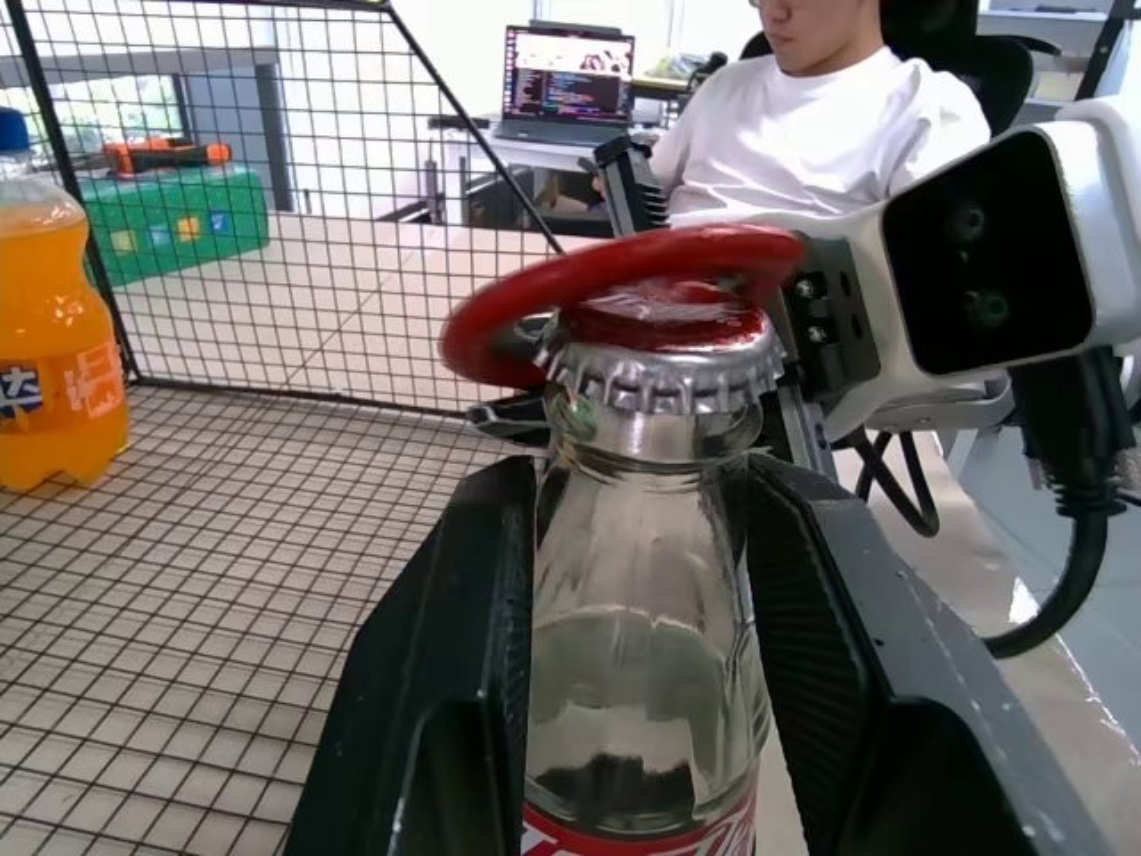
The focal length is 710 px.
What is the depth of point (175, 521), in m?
0.32
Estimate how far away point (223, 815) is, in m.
0.20
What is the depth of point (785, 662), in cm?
7.7
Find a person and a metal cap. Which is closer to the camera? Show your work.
Person: pixel (803, 125), depth ~ 97.9 cm
Metal cap: pixel (664, 371), depth ~ 7.5 cm
Comparison: 7.5 < 97.9
Closer: metal cap
